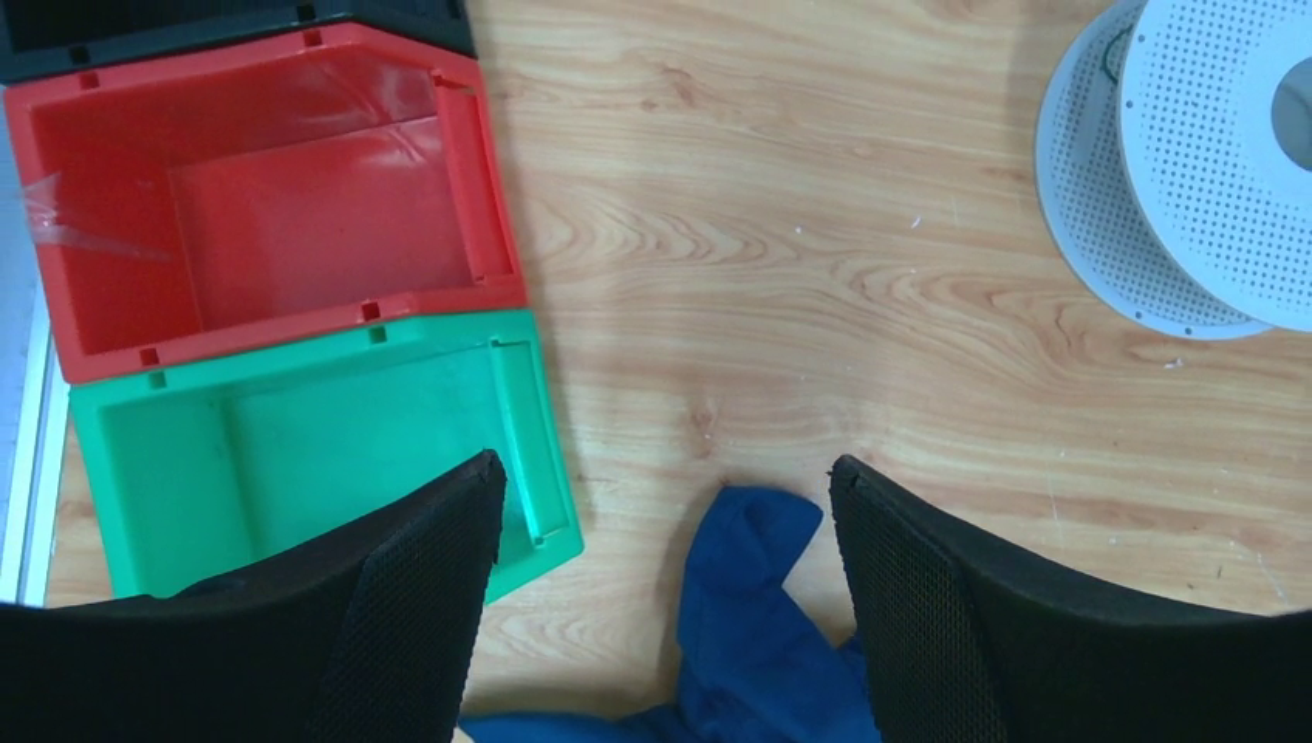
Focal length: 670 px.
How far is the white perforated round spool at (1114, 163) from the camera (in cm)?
36.5
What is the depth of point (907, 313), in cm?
35.8
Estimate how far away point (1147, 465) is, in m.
0.365
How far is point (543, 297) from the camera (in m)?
0.349
